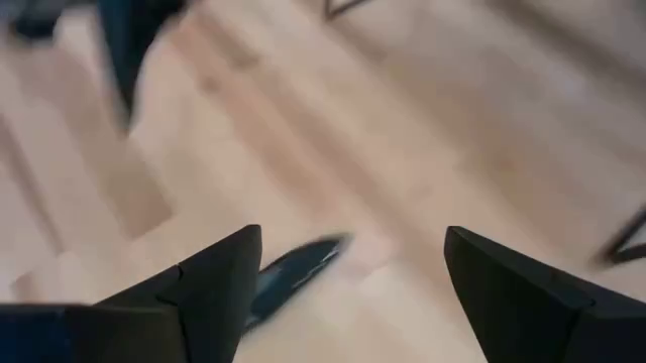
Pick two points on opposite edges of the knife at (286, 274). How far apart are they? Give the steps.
True size ~ 3.1 cm
Opposite edges: (274, 261), (299, 288)
Size in pixels = sqrt((299 - 274)**2 + (288 - 261)**2) = 37 px
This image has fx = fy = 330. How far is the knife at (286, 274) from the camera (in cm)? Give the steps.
Distance from the camera = focal length * true size / size in pixels = 330 * 3.1 / 37 = 27.6 cm
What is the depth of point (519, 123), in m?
0.362
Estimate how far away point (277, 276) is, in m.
0.262
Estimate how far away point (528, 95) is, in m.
0.383
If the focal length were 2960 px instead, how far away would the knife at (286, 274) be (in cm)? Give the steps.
Distance from the camera = focal length * true size / size in pixels = 2960 * 3.1 / 37 = 248.0 cm
